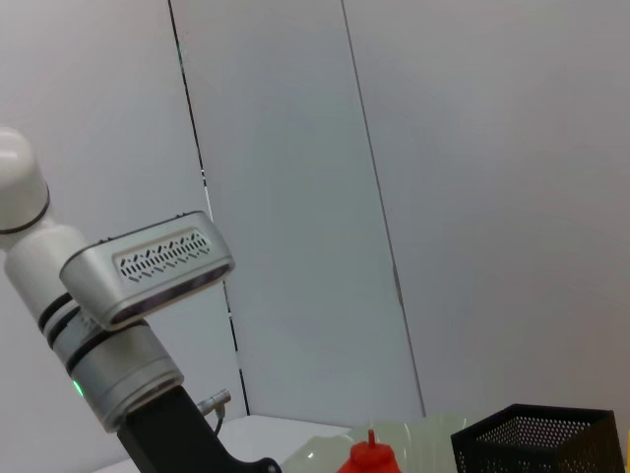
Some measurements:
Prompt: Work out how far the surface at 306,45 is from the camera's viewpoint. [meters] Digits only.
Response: 0.795

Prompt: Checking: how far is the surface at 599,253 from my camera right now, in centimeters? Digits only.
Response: 54.0

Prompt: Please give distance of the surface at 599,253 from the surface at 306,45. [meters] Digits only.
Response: 0.458

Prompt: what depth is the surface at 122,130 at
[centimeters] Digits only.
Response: 96.0

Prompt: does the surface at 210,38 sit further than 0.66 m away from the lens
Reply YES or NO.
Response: YES.

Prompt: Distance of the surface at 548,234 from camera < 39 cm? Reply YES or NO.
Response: NO.

